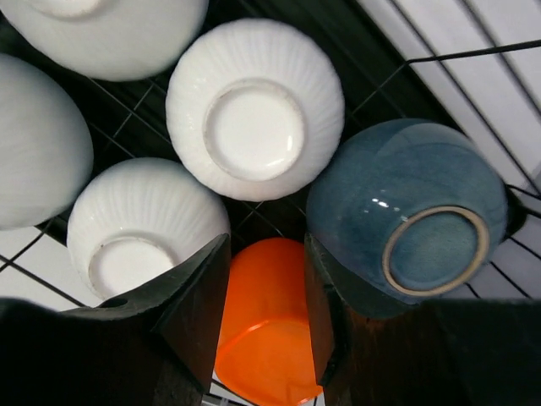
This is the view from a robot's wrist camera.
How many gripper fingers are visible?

There are two gripper fingers.

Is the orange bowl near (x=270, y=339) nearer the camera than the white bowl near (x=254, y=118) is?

No

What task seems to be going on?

Handling dishes in a rack

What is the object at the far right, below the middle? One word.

Bowl

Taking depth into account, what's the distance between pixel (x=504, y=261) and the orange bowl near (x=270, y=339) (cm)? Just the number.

22.3

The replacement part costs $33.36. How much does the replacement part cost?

$33.36

